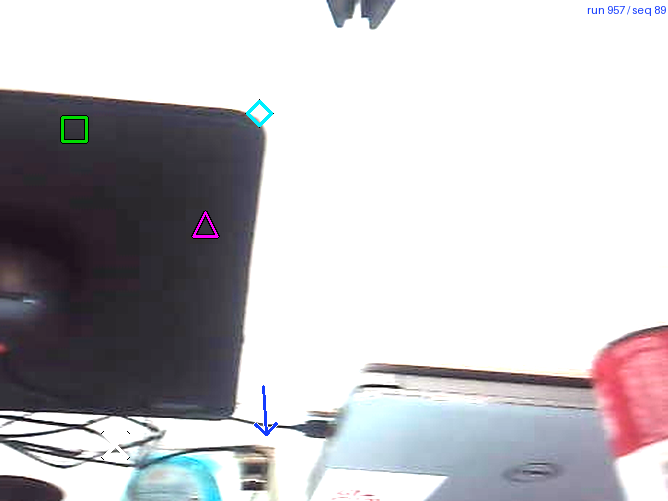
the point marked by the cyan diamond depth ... 257 mm
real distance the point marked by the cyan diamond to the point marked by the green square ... 73 mm
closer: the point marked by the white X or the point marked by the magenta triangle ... The point marked by the magenta triangle
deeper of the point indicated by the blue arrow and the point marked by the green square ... The point indicated by the blue arrow
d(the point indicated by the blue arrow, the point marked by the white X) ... 118 mm
